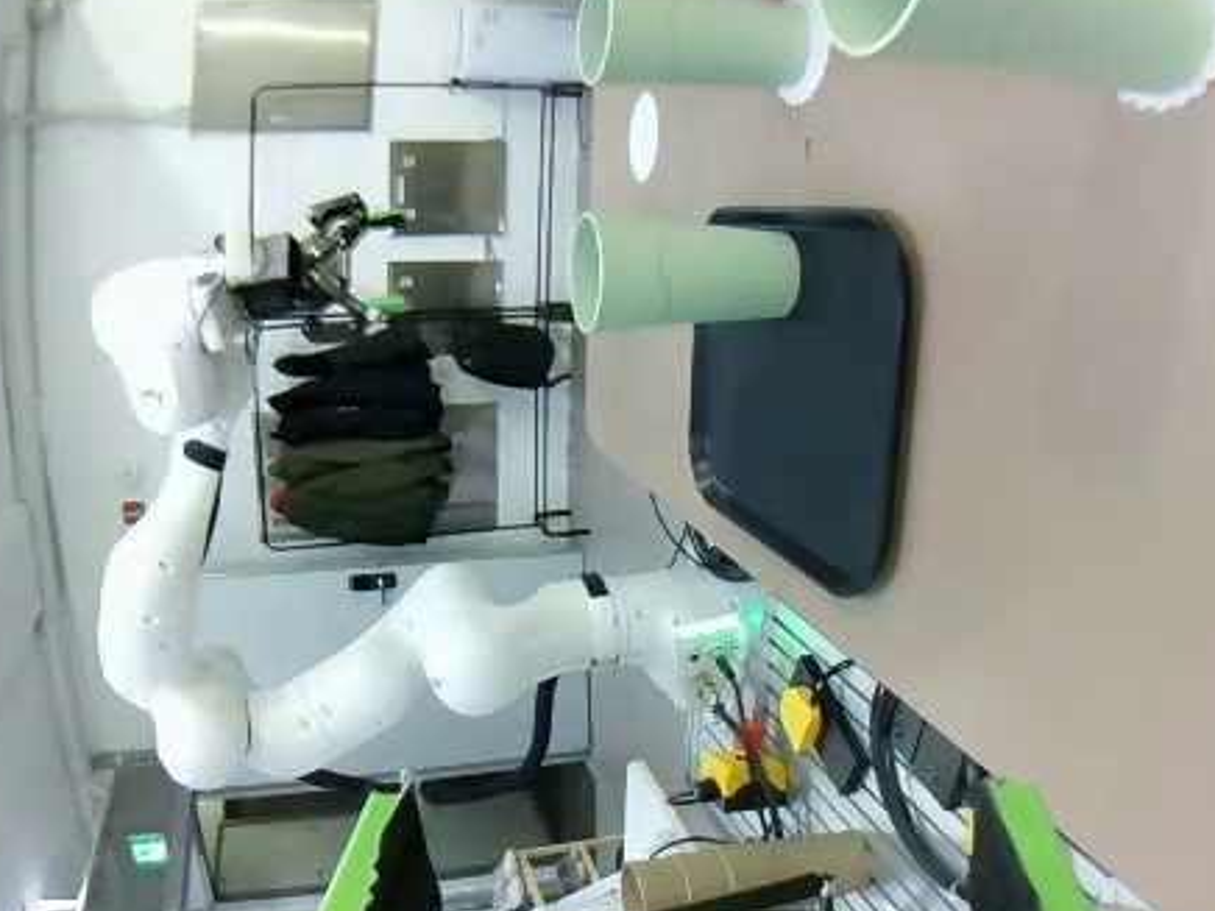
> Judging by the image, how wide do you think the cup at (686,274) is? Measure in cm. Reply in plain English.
The width of the cup at (686,274) is 7.2 centimeters.
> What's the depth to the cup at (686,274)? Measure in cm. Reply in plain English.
Measured from the camera, the cup at (686,274) is 68.9 centimeters away.
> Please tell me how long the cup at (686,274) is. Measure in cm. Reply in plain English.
In the real world, the longest dimension of the cup at (686,274) is about 16.8 centimeters.
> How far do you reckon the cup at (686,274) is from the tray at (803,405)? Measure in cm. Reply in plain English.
The Euclidean distance from the cup at (686,274) to the tray at (803,405) measures 13.5 centimeters.
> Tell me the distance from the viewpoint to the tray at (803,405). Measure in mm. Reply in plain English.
The distance between the lens and the tray at (803,405) is 745 millimeters.
